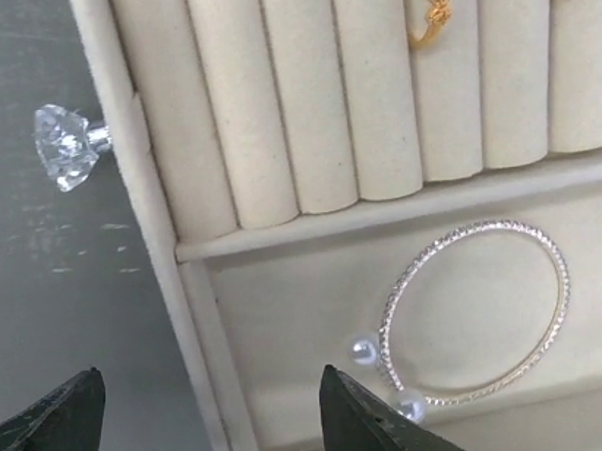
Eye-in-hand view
Excluding the object nearer the right edge of the view, which one remains, the pearl bead at column 409, row 400 or the crystal knob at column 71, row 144? Answer: the crystal knob
Suppose something hits the pearl bead at column 409, row 400 on the side next to the crystal knob. Does the pearl bead at column 409, row 400 move right or left in the image? Answer: right
